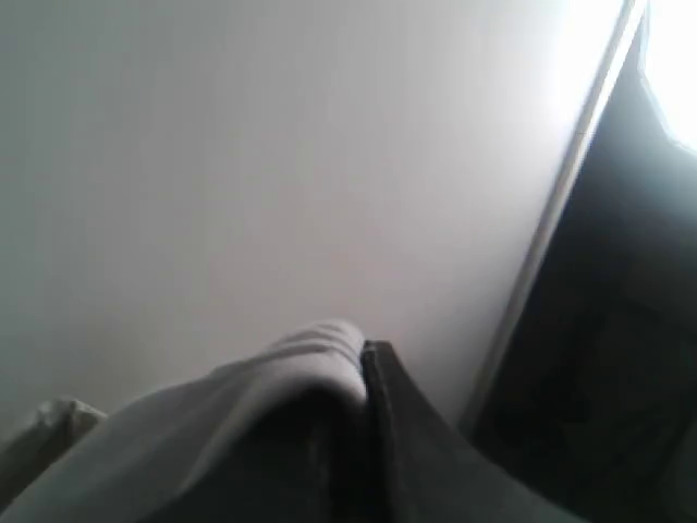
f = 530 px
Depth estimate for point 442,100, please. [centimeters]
Approximately 91.6 cm.
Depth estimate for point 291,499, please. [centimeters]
Approximately 6.2 cm.
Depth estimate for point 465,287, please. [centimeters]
Approximately 127.6 cm.
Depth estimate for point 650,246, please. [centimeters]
Approximately 226.6 cm.
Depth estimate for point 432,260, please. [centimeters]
Approximately 112.4 cm.
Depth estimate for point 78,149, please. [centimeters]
Approximately 55.1 cm.
